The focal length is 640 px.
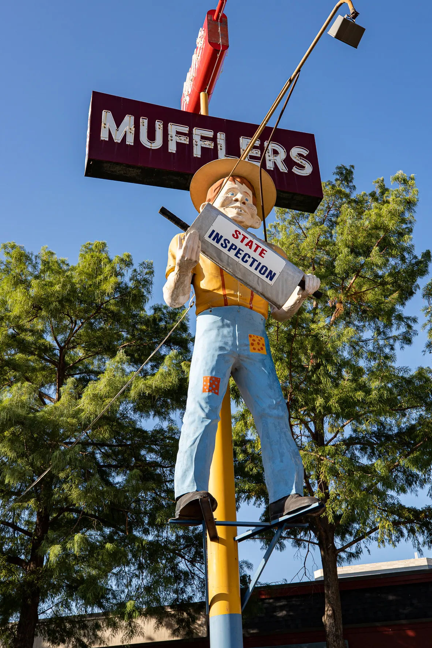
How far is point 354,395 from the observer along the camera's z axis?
9.05 m

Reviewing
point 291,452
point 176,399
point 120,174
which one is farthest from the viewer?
point 176,399

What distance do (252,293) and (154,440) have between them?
22.1 ft

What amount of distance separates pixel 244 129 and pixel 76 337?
637cm

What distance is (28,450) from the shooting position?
9024 mm

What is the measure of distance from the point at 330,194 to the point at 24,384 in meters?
6.45

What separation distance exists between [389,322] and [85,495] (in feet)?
18.5

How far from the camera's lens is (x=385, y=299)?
1074 cm

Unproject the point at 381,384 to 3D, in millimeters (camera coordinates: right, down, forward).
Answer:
(2401, 883, 9287)

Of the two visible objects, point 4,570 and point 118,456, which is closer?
point 4,570

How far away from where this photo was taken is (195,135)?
6513 millimetres

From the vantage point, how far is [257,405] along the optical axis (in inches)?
169

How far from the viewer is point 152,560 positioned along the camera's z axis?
9284 mm

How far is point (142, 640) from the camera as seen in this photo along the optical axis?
12859 millimetres

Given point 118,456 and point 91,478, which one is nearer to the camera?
point 91,478

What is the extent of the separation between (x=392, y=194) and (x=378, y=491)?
5.15 metres

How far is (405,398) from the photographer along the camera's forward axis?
31.7 ft

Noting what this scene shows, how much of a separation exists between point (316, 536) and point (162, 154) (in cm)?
698

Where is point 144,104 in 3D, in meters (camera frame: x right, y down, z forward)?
(-0.73, -2.27, 6.61)

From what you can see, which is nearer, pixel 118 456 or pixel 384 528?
pixel 384 528

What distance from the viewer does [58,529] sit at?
9987 mm

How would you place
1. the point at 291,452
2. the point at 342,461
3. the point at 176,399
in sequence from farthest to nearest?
the point at 176,399 > the point at 342,461 > the point at 291,452

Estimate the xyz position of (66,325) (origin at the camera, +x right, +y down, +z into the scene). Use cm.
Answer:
(-271, 3, 1173)
